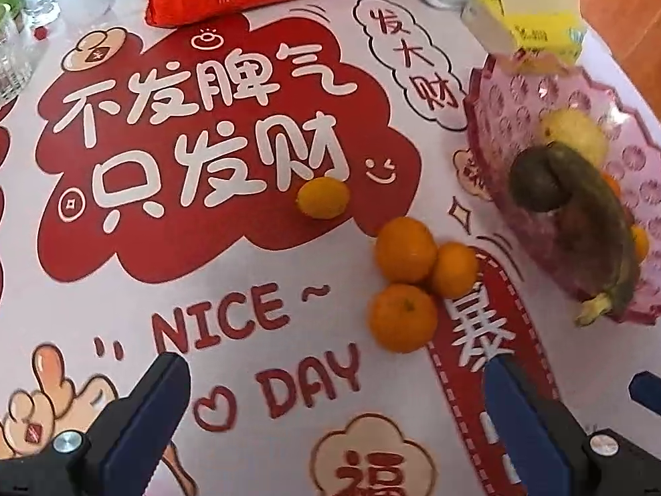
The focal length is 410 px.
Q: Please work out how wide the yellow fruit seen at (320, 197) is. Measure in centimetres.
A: About 3.7 centimetres.
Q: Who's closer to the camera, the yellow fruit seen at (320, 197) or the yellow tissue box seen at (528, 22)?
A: It's the yellow fruit.
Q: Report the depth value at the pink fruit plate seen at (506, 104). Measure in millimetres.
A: Its depth is about 343 millimetres.
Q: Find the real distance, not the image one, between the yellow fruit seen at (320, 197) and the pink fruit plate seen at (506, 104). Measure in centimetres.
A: Looks like 20.6 centimetres.
